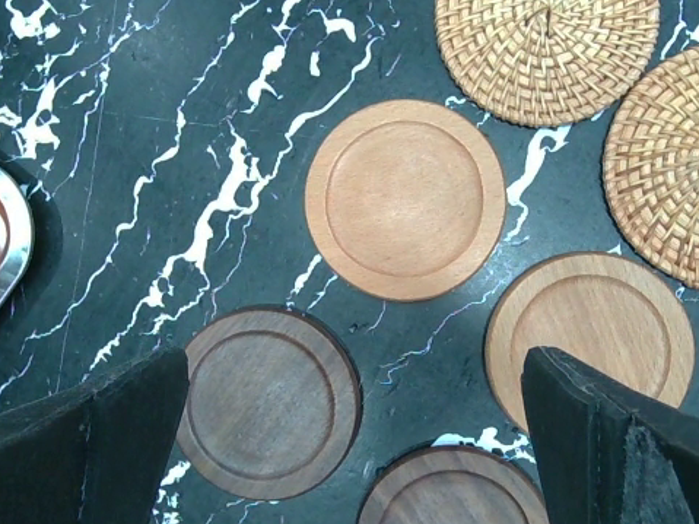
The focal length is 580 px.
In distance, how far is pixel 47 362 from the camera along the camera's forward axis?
285 mm

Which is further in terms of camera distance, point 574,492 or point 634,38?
point 634,38

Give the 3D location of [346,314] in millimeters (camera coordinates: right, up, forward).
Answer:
(-1, -24, 266)

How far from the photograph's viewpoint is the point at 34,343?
286 mm

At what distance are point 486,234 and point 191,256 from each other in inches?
5.40

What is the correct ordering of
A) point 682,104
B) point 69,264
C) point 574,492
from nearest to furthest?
point 574,492
point 682,104
point 69,264

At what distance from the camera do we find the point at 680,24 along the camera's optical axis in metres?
0.248

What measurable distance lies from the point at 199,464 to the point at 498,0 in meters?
0.249

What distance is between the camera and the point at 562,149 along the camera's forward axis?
25.4 cm

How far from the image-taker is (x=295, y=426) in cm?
26.1

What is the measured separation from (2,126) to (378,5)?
0.190m

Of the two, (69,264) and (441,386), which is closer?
(441,386)

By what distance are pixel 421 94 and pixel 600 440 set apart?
19.9 centimetres

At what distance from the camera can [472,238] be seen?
0.252 m

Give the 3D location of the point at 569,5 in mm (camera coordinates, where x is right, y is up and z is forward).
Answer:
(96, 112, 248)

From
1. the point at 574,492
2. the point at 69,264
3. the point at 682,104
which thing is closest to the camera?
the point at 574,492

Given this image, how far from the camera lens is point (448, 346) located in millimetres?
259

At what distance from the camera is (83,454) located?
9.6cm

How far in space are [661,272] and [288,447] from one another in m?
0.186

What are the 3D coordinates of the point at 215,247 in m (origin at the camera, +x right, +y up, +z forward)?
(-0.063, 0.007, 0.275)

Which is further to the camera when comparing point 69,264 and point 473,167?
point 69,264

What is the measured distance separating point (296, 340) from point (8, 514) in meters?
0.186

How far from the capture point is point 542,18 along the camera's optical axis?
9.85 inches
